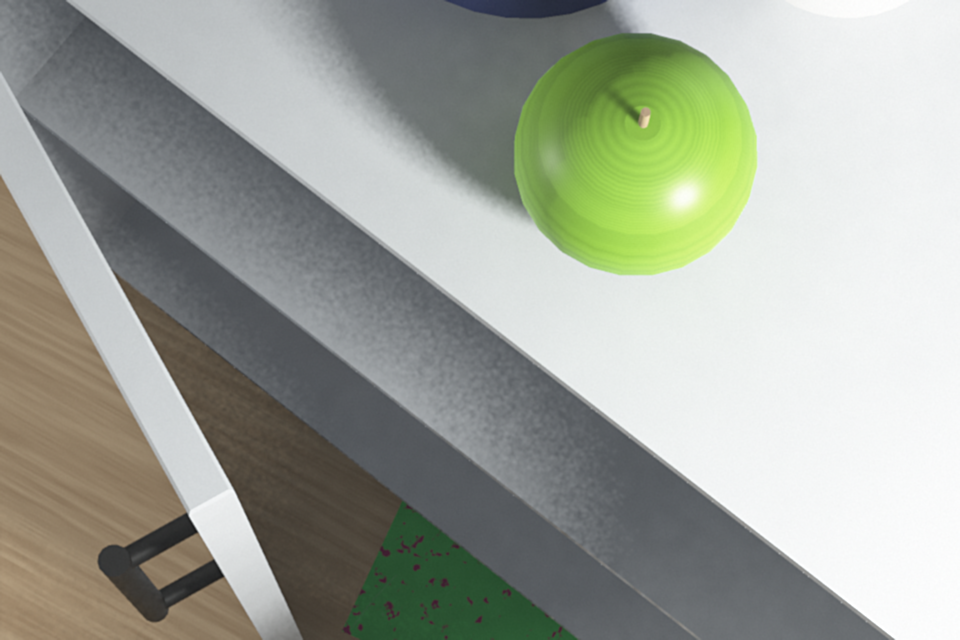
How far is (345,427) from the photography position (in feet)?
4.151

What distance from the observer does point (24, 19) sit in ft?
3.283

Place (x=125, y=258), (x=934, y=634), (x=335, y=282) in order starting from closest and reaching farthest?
(x=934, y=634) → (x=335, y=282) → (x=125, y=258)

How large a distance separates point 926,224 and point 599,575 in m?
0.483

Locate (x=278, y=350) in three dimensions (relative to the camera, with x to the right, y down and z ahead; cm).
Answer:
(-9.1, 1.4, 127.2)

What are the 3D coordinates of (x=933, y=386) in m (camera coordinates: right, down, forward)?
(0.126, 0.018, 0.786)

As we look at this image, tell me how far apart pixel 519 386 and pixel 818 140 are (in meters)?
0.252

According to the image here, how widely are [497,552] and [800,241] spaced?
1.585ft

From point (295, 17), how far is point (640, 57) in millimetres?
113

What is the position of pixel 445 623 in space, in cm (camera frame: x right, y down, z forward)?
(-1.5, 13.4, 125.3)

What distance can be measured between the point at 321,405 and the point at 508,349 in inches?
9.92

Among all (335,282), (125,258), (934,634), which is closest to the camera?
(934,634)

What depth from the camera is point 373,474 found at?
1261 mm

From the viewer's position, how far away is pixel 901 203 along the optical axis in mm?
797

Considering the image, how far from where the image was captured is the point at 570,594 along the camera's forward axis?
4.103 ft

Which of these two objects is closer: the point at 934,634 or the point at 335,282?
the point at 934,634

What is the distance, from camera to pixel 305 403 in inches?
49.90

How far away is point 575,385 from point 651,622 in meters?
0.480

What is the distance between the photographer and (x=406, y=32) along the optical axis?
80.6 cm

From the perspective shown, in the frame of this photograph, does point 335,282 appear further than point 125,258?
No

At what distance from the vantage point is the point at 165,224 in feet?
4.214

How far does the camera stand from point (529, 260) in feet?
2.600

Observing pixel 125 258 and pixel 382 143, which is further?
pixel 125 258
